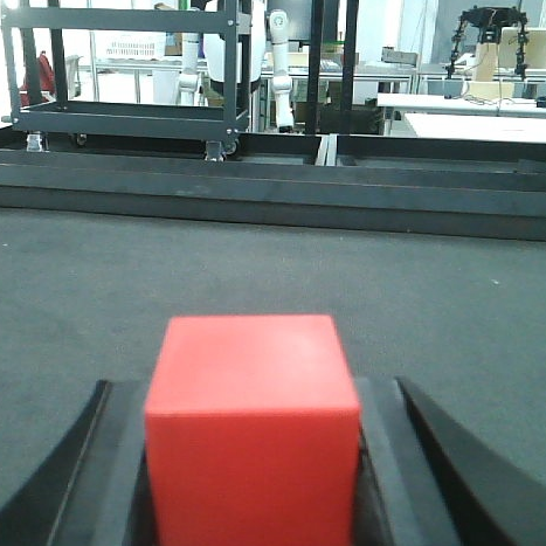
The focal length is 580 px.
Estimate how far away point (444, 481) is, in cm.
8.1
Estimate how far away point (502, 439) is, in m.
0.48
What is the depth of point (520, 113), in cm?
245.3
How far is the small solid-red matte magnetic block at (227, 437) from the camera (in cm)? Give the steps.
Physical size ≈ 3.6 cm
Opposite edges: (145, 437), (360, 437)
Apparent size = 360 - 145 = 215 px
Depth = focal length * physical size / apparent size = 580 * 3.6 / 215 = 9.7 cm
